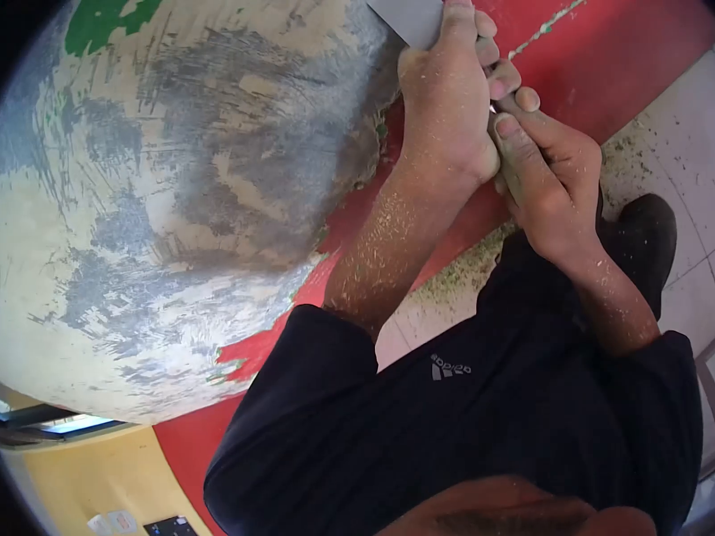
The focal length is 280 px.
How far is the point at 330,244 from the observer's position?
0.373 metres

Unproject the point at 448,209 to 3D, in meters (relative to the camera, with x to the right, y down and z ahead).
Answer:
(0.060, -0.040, 0.175)

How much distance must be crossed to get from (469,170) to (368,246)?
0.106 m

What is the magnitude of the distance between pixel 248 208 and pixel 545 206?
230mm

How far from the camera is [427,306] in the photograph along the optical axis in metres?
1.055

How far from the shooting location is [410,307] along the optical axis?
44.13 inches

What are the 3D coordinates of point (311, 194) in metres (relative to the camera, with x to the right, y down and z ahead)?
(-0.046, -0.072, 0.262)

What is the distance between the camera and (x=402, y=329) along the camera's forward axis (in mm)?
1186

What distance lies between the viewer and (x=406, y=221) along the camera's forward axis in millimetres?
186

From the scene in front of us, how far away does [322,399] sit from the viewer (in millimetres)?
205

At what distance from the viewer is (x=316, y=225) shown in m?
0.320

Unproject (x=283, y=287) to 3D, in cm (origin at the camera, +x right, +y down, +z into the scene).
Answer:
(-12.1, 3.0, 43.6)

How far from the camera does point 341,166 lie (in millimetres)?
247

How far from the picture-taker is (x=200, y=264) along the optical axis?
0.259 meters
